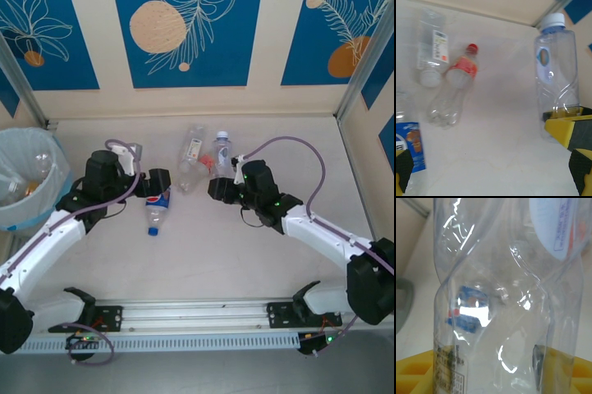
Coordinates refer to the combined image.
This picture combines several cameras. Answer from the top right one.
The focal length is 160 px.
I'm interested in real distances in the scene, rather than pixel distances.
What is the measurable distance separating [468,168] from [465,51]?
0.953ft

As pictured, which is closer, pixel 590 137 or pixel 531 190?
pixel 590 137

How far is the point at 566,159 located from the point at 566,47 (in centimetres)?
38.5

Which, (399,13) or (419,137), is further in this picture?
(399,13)

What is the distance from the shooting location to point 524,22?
0.763 meters

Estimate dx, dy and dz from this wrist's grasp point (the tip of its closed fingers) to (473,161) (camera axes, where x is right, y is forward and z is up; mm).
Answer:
(-40, 233, -94)

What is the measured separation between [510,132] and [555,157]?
0.165 metres

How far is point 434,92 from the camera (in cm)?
34.4

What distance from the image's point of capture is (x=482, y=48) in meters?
0.495

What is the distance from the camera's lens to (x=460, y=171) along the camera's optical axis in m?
0.303

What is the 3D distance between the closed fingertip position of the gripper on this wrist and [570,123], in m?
0.140

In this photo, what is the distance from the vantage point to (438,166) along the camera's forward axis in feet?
0.939

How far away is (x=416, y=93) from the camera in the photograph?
0.321 m

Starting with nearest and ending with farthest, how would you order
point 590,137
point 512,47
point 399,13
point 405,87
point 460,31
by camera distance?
point 590,137, point 405,87, point 399,13, point 460,31, point 512,47

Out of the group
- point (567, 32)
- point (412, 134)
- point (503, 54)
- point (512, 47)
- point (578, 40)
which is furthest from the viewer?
point (578, 40)

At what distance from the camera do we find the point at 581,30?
686mm

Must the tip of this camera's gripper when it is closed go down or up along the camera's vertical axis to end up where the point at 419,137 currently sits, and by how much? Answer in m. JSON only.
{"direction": "down", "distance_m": 0.029}

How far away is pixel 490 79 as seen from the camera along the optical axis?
1.499ft

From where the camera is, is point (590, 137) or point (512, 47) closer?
point (590, 137)

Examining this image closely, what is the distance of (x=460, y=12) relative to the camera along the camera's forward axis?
20.30 inches

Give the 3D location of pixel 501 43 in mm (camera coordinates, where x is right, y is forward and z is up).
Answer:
(26, 568, 194)

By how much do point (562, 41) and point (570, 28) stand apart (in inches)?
23.51

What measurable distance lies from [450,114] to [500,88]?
21.0 centimetres

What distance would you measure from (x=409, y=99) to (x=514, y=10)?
1.865ft

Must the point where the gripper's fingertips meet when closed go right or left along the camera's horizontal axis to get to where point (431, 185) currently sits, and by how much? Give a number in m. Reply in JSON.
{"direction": "left", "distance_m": 0.104}

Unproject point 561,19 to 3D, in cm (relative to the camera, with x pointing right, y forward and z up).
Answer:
(9.4, 22.5, 10.9)

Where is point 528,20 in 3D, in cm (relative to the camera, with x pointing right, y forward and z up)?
(16.4, 76.7, 36.9)
